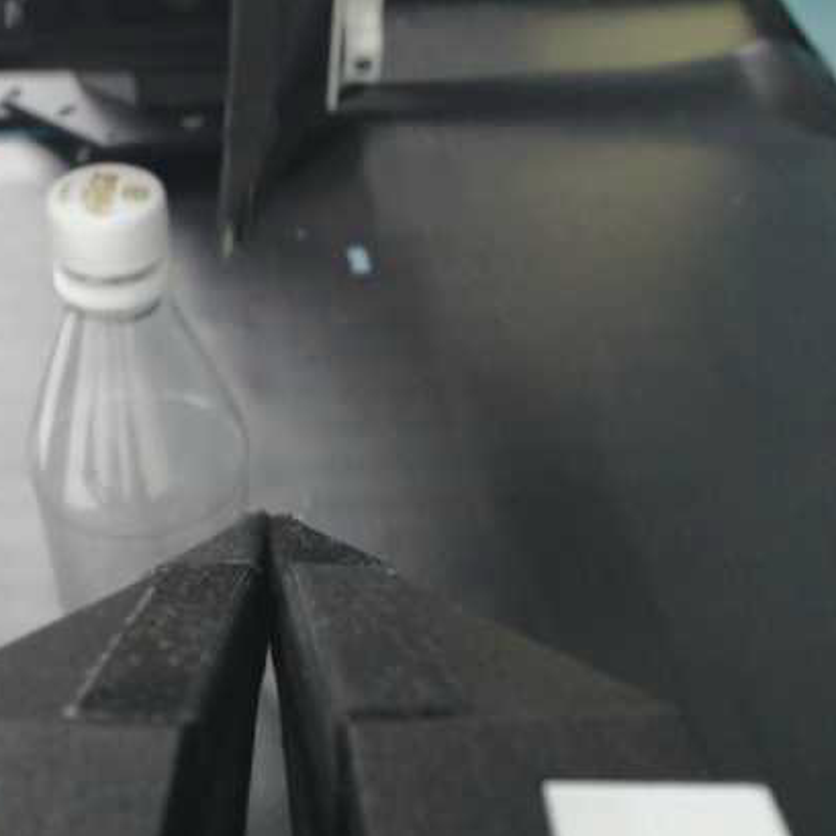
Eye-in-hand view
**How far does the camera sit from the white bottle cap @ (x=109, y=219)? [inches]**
13.1 inches

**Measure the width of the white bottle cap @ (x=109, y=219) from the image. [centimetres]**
3.0 centimetres

